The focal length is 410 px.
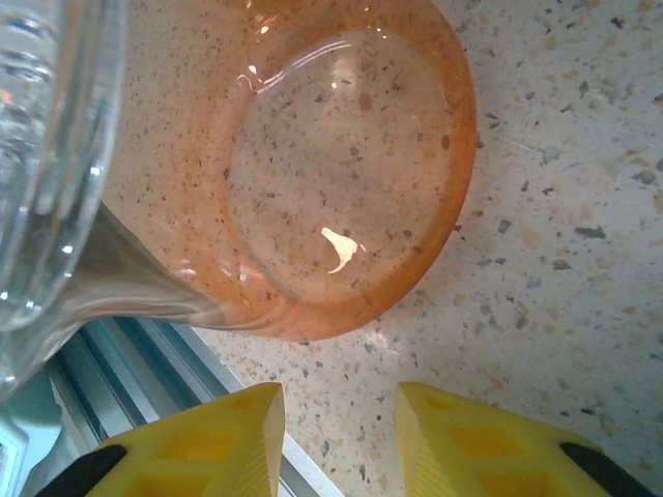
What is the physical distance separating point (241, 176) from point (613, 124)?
0.117 metres

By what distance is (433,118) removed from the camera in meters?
0.110

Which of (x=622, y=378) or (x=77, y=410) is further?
(x=77, y=410)

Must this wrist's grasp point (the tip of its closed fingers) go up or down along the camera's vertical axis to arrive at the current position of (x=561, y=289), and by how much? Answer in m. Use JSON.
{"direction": "up", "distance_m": 0.026}

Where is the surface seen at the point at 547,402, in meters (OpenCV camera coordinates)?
(0.048, 0.034, 0.090)

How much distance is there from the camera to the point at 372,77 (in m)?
0.123

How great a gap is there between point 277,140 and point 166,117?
0.251 feet

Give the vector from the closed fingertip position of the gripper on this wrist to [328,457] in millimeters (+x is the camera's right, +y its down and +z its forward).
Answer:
(-3, 28, 31)

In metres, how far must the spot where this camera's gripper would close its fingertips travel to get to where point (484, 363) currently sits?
0.037

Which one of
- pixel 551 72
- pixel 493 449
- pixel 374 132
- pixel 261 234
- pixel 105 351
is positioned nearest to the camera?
pixel 493 449

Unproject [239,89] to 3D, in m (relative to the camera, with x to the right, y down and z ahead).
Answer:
(-0.037, -0.064, 0.159)

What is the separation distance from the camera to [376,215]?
0.119m

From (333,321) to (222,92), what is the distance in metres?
0.106

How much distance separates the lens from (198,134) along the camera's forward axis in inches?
6.82

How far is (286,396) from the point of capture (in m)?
0.135

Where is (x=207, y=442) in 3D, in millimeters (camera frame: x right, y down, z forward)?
(-22, 34, 71)

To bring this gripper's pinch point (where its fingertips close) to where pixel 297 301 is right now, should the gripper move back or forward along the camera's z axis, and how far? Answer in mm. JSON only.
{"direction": "forward", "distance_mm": 42}

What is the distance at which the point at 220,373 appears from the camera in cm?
15.7

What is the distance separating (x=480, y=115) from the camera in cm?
10.3

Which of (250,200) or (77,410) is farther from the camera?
(77,410)

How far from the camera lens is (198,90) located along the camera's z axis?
17.5 cm

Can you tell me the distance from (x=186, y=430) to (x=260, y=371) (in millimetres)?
73

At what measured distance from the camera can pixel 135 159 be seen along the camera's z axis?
203 millimetres

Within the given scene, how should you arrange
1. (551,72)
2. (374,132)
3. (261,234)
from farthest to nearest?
(261,234) > (374,132) > (551,72)

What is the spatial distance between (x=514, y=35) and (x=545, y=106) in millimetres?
21

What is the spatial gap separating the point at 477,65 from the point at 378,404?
0.312 feet
